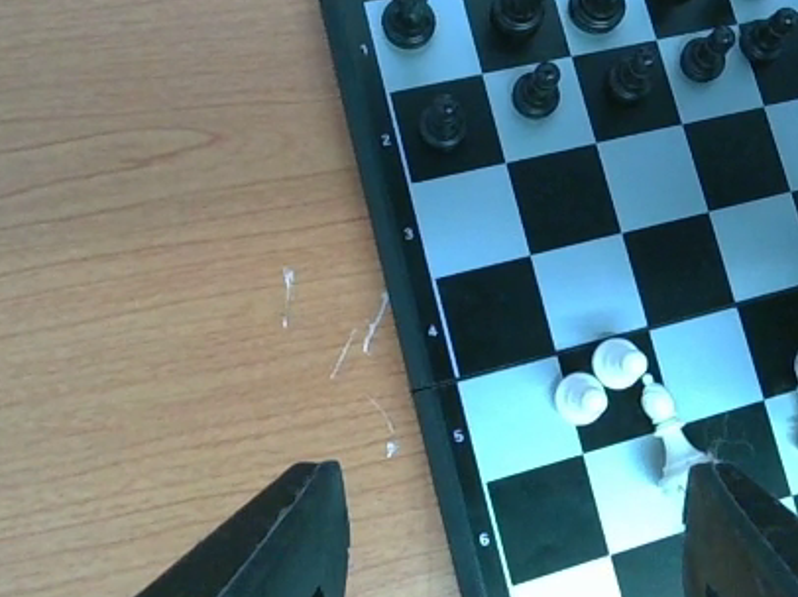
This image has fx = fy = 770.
What's the forward offset of the board at (722, 220) from the fingertips along the tool axis? Answer: 0.167 m
Give the distance from the end effector fingertips to the cream-white pawn at (622, 362). Answer: 0.149 m
What lateral offset separates the board at (722, 220) from the gripper's fingertips? Answer: Right 0.070 m
